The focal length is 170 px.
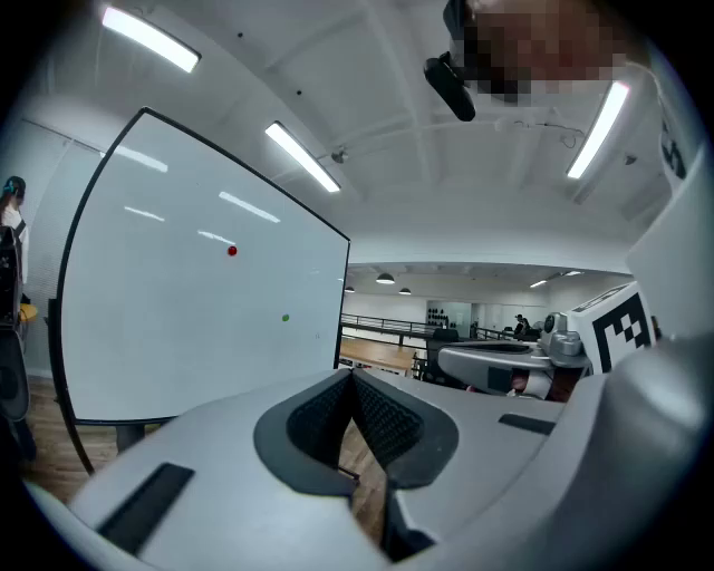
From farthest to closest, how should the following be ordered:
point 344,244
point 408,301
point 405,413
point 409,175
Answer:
point 408,301 → point 409,175 → point 344,244 → point 405,413

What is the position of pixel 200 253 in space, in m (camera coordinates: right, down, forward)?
(-0.439, -0.088, 0.370)

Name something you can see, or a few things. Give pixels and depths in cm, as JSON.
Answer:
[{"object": "green magnet", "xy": [286, 319], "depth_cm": 65.0}, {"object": "red magnet", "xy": [232, 250], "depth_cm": 45.7}]

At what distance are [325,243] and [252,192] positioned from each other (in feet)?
1.407

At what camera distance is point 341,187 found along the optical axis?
2.971 m

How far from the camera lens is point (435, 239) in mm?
2907

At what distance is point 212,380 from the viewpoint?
1.244 ft

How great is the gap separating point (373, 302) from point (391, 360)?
4980 millimetres

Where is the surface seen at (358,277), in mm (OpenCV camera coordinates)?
(92, -299, 6462)

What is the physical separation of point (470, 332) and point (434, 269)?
3.071 metres

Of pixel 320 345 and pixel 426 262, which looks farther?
pixel 426 262

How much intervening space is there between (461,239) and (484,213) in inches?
30.50

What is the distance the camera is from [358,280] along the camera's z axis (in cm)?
645.8

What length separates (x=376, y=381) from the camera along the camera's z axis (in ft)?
0.274

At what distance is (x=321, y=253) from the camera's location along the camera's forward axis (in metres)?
0.834

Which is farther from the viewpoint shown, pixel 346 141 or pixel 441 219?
pixel 441 219

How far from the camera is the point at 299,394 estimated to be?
0.070 m

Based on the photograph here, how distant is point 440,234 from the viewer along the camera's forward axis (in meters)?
2.895
